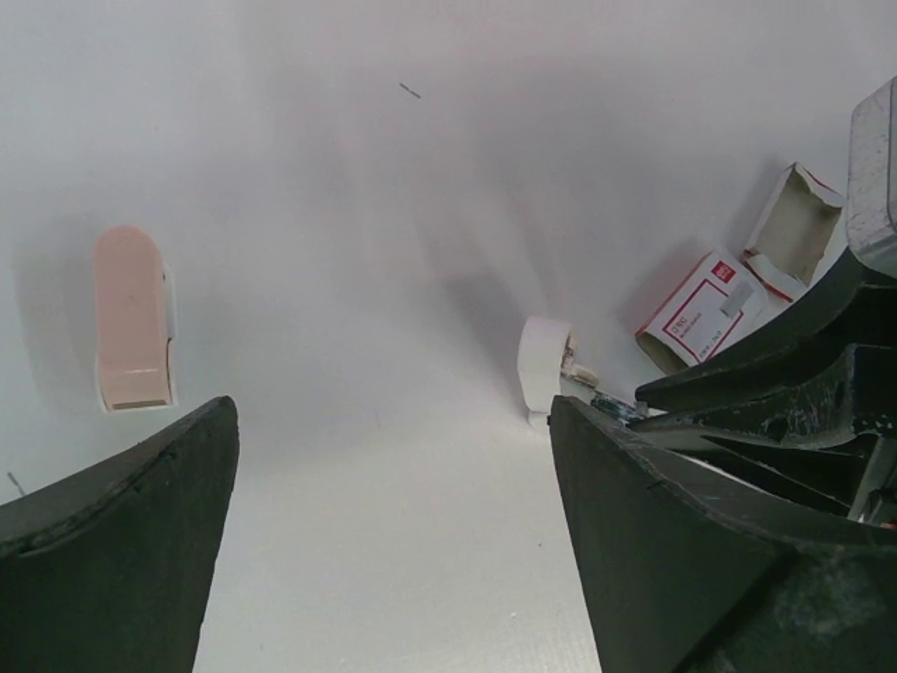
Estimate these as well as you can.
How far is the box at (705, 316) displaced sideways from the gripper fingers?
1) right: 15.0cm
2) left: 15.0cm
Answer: 1
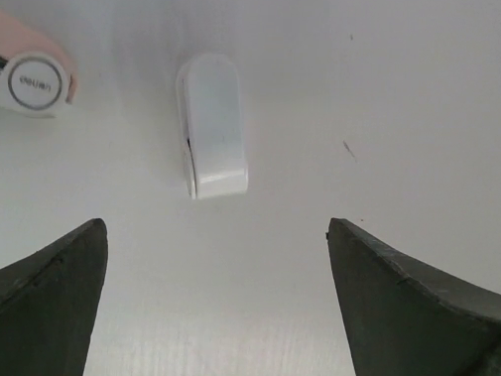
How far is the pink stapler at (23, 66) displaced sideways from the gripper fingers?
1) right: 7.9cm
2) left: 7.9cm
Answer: 2
